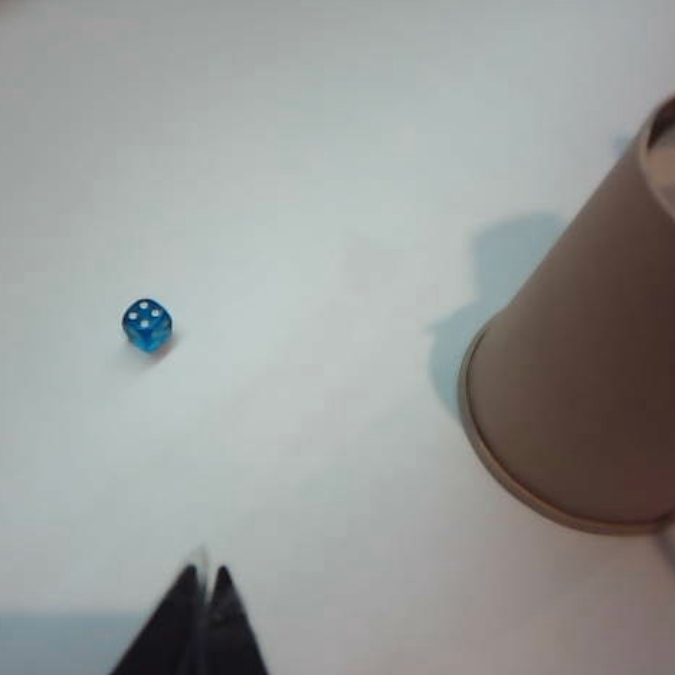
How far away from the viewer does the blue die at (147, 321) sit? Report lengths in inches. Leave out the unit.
7.8

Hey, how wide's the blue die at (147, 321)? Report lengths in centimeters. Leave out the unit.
1.5

